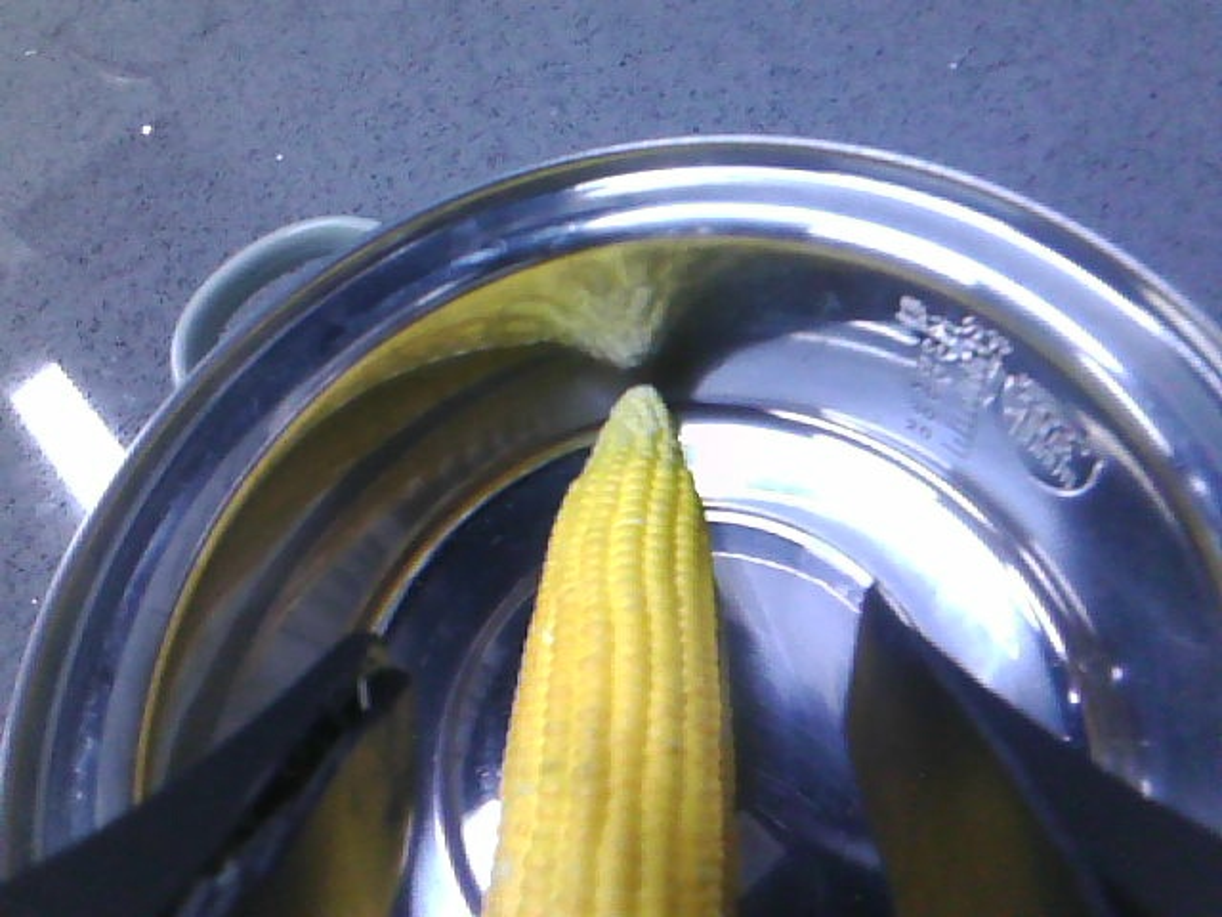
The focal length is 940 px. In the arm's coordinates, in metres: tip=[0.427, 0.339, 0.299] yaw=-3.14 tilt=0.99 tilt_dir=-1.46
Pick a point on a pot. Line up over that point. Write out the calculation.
Pot: at (940, 400)
Spot straight below the gripper: (699, 846)
Offset right in the picture ≈ 0.064 m
Offset up in the picture ≈ 0.096 m
Picture right, in the arm's axes = (cos(yaw), sin(yaw)) = (cos(-3.14), sin(-3.14)) = (-1.000, -0.002)
Picture up, in the arm's axes = (-sin(yaw), cos(yaw)) = (0.002, -1.000)
Move = offset right × picture right + offset up × picture up = 0.064 × (-1.000, -0.002) + 0.096 × (0.002, -1.000) = (-0.064, -0.096) m
Goal = tip + move = (0.427, 0.339) + (-0.064, -0.096) = (0.363, 0.243) m
Distance to move = √((-0.064)² + (-0.096)²) = 0.115 m
Lined up to begin with (within 0.02 m)? 0.115 ≥ 0.02, so no
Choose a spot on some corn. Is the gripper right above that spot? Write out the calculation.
Corn: at (617, 755)
Spot straight below the gripper: (699, 846)
Offset right in the picture ≈ -0.014 m
Offset up in the picture ≈ 0.016 m
Picture right, in the arm's axes = (cos(yaw), sin(yaw)) = (cos(-3.14), sin(-3.14)) = (-1.000, -0.002)
Picture up, in the arm's axes = (-sin(yaw), cos(yaw)) = (0.002, -1.000)
Move = offset right × picture right + offset up × picture up = -0.014 × (-1.000, -0.002) + 0.016 × (0.002, -1.000) = (0.014, -0.016) m
Goal = tip + move = (0.427, 0.339) + (0.014, -0.016) = (0.441, 0.323) m
Distance to move = √(0.014² + (-0.016)²) = 0.021 m
Lined up (within 0.02 m)? 0.021 ≥ 0.02, so no
